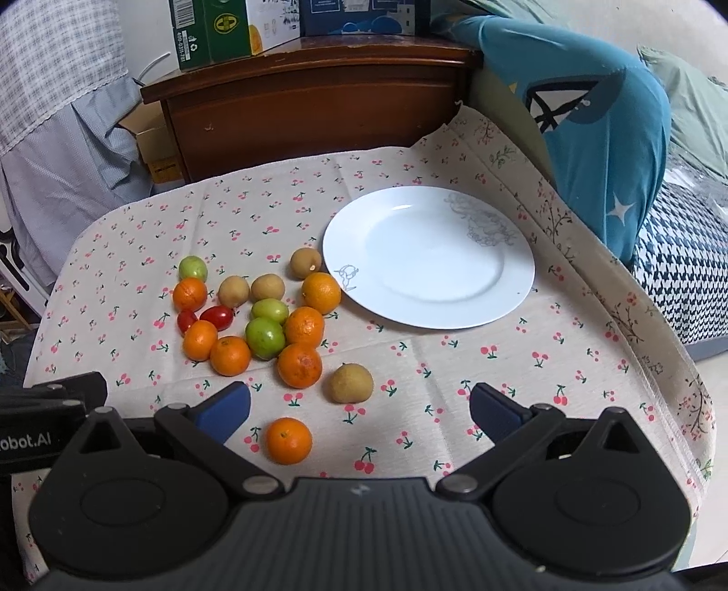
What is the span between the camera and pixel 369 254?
0.324 meters

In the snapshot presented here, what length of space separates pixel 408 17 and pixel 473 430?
0.658m

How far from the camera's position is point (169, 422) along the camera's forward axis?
76 mm

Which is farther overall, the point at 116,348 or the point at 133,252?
the point at 133,252

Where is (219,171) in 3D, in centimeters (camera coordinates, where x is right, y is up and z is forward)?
(-23.2, 22.0, 49.2)

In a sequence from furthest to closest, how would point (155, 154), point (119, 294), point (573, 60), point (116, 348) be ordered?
1. point (155, 154)
2. point (119, 294)
3. point (116, 348)
4. point (573, 60)

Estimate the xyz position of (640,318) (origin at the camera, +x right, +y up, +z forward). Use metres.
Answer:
(0.236, -0.011, 0.212)

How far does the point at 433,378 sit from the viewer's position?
241 millimetres

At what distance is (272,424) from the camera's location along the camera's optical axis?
0.654 ft

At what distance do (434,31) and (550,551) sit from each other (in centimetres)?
72.9

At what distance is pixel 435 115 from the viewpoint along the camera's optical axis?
0.444m

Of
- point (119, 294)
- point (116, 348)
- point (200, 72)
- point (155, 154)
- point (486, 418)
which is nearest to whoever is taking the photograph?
point (486, 418)

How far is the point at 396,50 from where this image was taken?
0.353 meters

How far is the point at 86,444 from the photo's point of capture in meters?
0.058

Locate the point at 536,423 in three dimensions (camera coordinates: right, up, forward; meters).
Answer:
(0.046, -0.031, 0.076)

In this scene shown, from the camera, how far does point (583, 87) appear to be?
19.1 cm

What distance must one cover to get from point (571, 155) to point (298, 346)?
277 mm

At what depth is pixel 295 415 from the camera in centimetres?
22.6

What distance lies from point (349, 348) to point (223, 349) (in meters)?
0.096

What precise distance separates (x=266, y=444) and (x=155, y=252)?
0.931ft

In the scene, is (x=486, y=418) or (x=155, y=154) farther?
(x=155, y=154)

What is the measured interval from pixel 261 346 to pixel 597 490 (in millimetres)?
228
